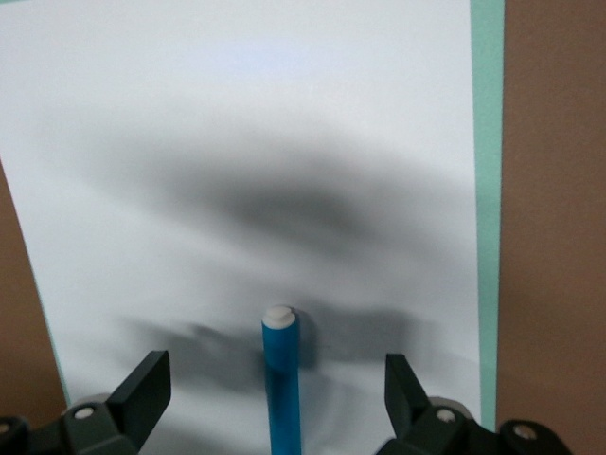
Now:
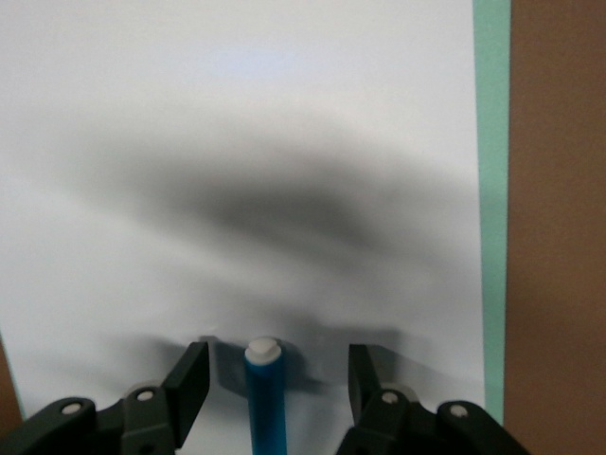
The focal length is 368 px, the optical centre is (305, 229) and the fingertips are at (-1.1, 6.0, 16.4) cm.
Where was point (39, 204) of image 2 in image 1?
[63, 195]
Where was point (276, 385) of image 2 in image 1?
[291, 349]
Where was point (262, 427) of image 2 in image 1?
[278, 391]
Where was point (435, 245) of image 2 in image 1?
[431, 240]
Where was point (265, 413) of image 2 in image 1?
[280, 378]
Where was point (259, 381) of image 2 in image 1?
[275, 345]
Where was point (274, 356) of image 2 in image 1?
[289, 321]
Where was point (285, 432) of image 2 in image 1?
[299, 397]
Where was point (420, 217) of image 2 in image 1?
[417, 214]
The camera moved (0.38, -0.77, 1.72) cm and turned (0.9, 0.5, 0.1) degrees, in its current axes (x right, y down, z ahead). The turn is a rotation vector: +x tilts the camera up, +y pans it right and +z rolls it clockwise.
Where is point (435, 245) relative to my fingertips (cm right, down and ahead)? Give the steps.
In image 1: (431, 240)
Lens distortion: small
Without the rotation = (431, 240) rotated by (-0.9, -0.5, -0.1) degrees = (428, 246)
Shift in x = 428 - 435 = -7 px, too small to triangulate
Depth: about 15.0 cm
Right of the camera = (x - centre x) * depth / focal length = (435 - 305) * 15.0 / 368 = 5.3 cm
Down from the camera = (y - centre y) * depth / focal length = (245 - 229) * 15.0 / 368 = 0.7 cm
Offset = (right, down, depth) - fingertips = (5.3, 0.7, 15.0) - (-1.1, 6.0, 16.4) = (6.4, -5.3, -1.4) cm
If I closed now, would that point be between the fingertips? no
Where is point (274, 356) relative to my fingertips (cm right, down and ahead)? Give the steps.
In image 1: (289, 321)
Lens distortion: small
Without the rotation = (289, 321) rotated by (-0.9, -0.5, -0.1) degrees = (286, 327)
Shift in y = 327 - 356 = -29 px
Pixels from centre = 327 - 229 = 98 px
Depth = (focal length * move down - pixels from centre * move ahead) / shift = (368 * (-0.77) - 98 * 1.72) / (-29) = (-283.36 - 168.56) / (-29) = -451.92 / (-29) = 15.6 cm
Right of the camera = (x - centre x) * depth / focal length = (274 - 305) * 15.6 / 368 = -1.3 cm
Down from the camera = (y - centre y) * depth / focal length = (356 - 229) * 15.6 / 368 = 5.4 cm
Offset = (right, down, depth) - fingertips = (-1.3, 5.4, 15.6) - (-1.1, 6.0, 16.4) = (-0.2, -0.6, -0.8) cm
If I closed now, would that point be between the fingertips? yes
